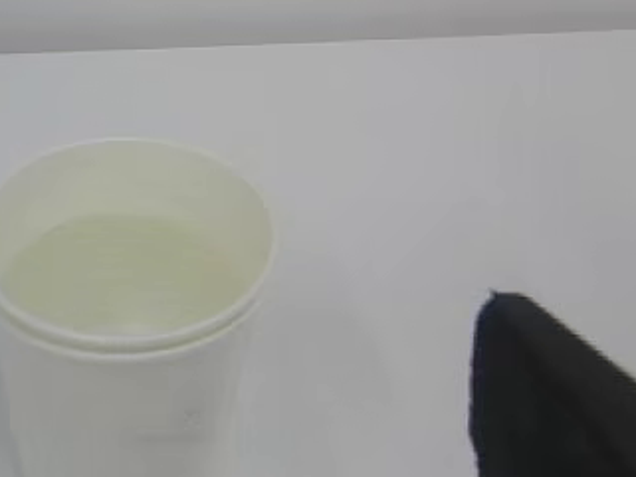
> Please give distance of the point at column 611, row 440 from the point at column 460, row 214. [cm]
roughly 30.8 cm
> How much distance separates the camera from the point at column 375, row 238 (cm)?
roughly 37.6 cm
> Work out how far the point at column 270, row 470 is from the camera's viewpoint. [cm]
roughly 29.0 cm
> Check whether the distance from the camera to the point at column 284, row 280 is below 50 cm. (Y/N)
Y
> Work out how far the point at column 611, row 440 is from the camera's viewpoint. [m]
roughly 0.089 m
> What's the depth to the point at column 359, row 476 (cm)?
roughly 29.3 cm
